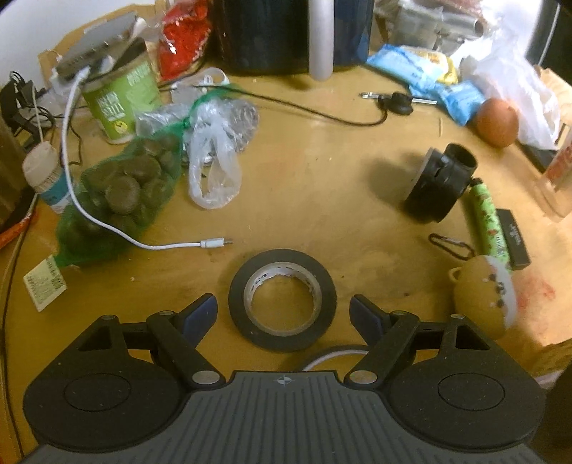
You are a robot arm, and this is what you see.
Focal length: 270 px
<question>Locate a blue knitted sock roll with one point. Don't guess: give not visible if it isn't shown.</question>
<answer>not visible</answer>
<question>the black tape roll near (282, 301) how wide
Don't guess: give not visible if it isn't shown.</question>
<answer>Approximately 6.4cm.</answer>
